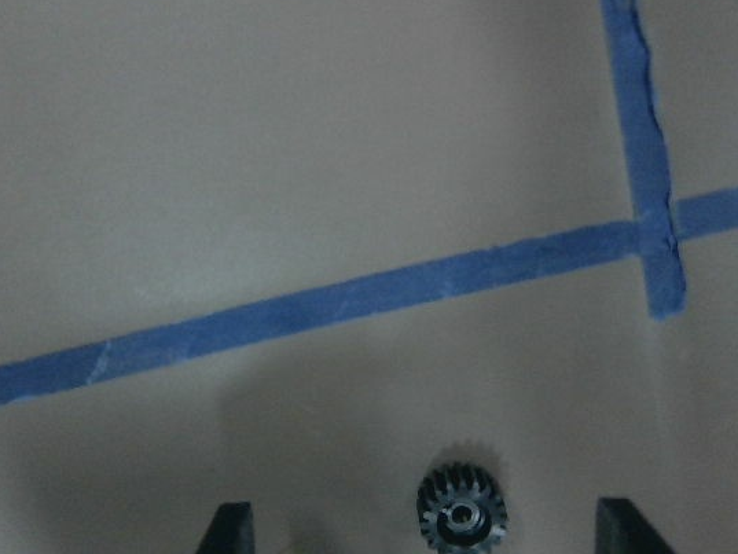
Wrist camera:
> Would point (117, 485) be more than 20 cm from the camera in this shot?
no
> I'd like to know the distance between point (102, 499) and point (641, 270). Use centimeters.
14.9 cm
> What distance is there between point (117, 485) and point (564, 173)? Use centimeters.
13.7 cm
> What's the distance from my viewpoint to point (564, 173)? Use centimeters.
15.2 cm
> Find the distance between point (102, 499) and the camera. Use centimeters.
16.5 cm
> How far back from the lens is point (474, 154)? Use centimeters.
15.1 cm
